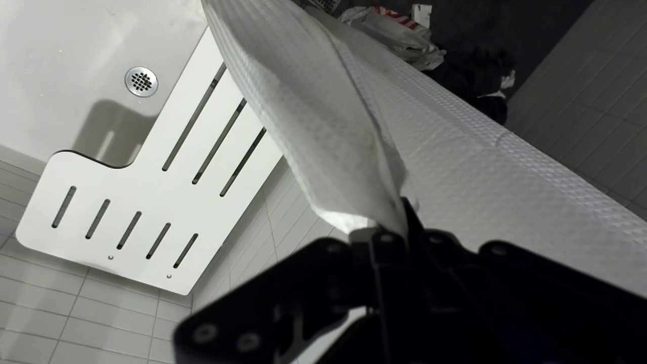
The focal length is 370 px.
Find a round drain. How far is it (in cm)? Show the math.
Pixel: (140, 79)
Endpoints: (125, 82), (157, 82)
Apparent span = 157 - 125 = 32 px
Physical span: about 11.3 cm
Depth = focal length * physical span / apparent span = 370 * 11.3 / 32 = 130.7 cm
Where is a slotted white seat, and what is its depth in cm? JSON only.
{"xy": [135, 188], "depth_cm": 105.2}
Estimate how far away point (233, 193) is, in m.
1.13
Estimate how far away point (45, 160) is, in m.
1.42
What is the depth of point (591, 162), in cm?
141.4
